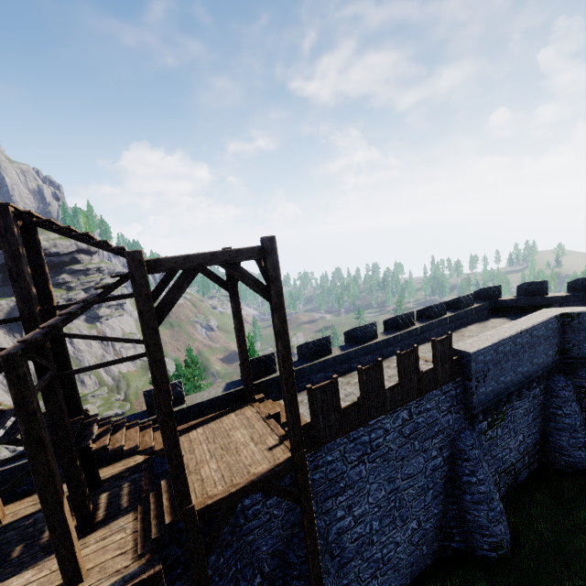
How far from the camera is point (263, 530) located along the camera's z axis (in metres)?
8.98

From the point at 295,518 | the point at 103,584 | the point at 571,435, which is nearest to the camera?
the point at 103,584

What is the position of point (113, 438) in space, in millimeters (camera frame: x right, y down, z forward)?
(-5045, 4090, 8258)

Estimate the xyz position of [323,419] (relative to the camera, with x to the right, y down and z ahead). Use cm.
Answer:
(102, 420, 971)

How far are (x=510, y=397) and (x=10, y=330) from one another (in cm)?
9012

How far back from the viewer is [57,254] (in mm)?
72125

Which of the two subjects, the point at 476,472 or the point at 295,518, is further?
the point at 476,472

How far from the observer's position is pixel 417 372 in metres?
11.6

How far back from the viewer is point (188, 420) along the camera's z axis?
1115cm

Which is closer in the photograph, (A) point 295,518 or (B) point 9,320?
(B) point 9,320

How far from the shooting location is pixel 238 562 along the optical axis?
841 cm

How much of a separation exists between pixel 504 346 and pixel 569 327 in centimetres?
588

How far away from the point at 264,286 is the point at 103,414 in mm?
73009

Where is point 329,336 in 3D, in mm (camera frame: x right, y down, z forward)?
(1759, 2115, 14250)

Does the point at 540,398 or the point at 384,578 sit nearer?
the point at 384,578

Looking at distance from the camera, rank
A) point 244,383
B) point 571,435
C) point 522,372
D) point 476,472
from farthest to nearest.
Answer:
1. point 571,435
2. point 522,372
3. point 476,472
4. point 244,383

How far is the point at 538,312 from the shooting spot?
16500 mm

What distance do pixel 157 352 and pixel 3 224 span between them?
4.48 m

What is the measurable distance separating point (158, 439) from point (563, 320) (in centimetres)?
2052

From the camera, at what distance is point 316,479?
32.1 ft

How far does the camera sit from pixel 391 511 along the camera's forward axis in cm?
1159

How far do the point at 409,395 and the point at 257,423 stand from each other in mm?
6031

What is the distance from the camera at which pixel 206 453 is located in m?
8.80
